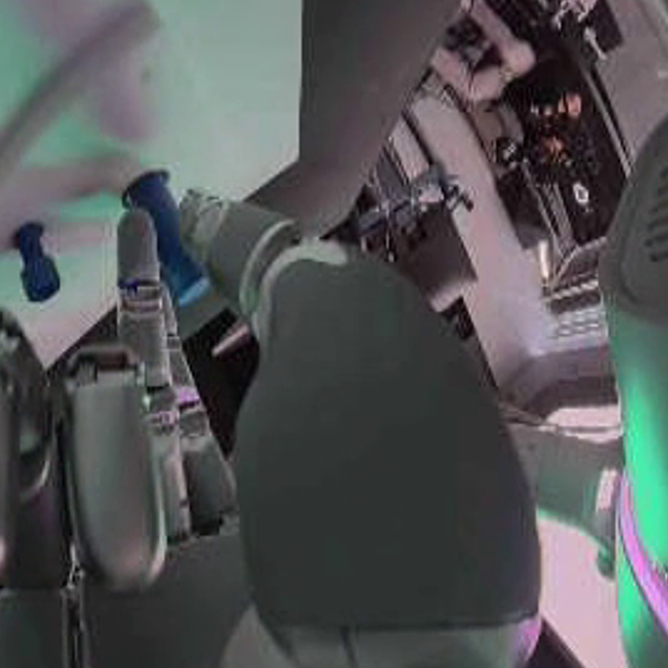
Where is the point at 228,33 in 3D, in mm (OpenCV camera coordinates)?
(-30, -80, 90)

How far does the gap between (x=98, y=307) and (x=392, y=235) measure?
1400mm

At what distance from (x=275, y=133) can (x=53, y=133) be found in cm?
12.6

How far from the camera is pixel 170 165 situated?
0.409 ft

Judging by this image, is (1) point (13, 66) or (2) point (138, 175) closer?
(1) point (13, 66)

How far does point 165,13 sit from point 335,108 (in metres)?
0.150

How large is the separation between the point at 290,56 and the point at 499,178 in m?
3.315

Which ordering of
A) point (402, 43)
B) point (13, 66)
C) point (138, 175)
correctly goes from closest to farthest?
point (13, 66), point (138, 175), point (402, 43)

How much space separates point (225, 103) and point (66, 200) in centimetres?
7.1

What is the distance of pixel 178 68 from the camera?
87mm

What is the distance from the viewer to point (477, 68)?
2056 mm

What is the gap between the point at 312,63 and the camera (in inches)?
5.58

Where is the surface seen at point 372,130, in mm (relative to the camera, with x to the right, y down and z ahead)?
(40, -147, 288)

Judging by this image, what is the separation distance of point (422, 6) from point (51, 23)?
182 mm

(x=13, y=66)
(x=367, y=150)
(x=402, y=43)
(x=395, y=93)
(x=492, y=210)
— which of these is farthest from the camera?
(x=492, y=210)

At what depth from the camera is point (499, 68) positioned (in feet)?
6.436

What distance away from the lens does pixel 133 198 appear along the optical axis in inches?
4.37

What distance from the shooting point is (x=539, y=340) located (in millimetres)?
3163

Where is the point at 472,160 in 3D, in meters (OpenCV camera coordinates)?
(1.320, -1.244, 2.879)

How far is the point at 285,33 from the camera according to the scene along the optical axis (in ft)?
0.361

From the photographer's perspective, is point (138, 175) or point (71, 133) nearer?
point (71, 133)

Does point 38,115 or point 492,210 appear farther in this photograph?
point 492,210

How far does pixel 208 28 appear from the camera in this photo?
83mm
